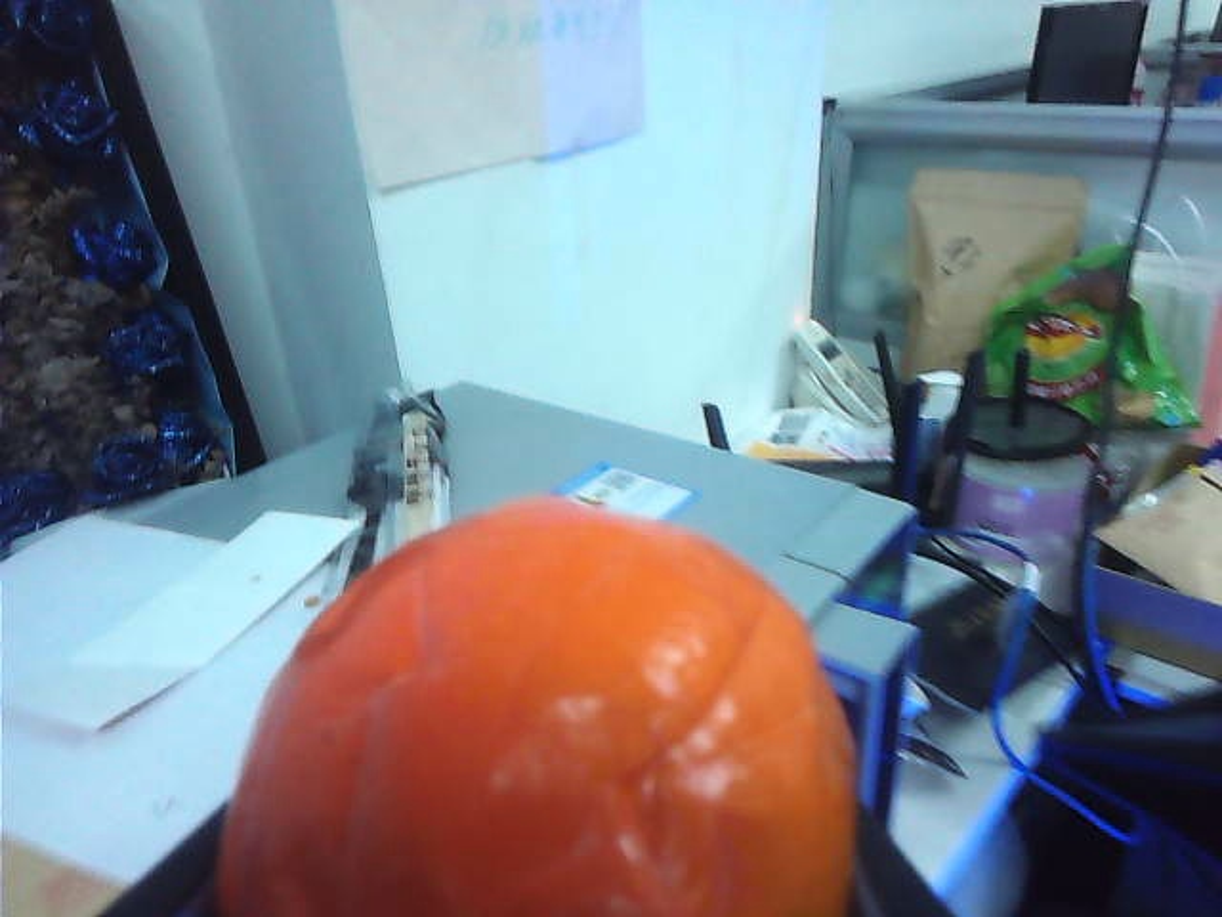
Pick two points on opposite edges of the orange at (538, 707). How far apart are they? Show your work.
True size ≈ 6.1 cm
Opposite edges: (262, 707), (839, 707)
Apparent size = 839 - 262 = 577 px
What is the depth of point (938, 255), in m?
1.02
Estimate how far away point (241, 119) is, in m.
0.69
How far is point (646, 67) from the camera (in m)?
0.77
